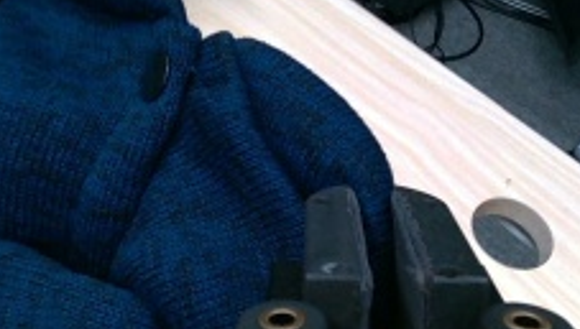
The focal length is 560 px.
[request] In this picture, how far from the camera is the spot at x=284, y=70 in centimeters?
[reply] 10.9
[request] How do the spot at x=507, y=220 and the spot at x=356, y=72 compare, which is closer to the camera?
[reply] spot at x=507, y=220
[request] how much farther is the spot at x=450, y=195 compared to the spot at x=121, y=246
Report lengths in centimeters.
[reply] 21.6
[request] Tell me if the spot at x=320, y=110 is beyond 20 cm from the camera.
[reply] No.
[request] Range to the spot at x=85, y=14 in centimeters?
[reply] 14.7
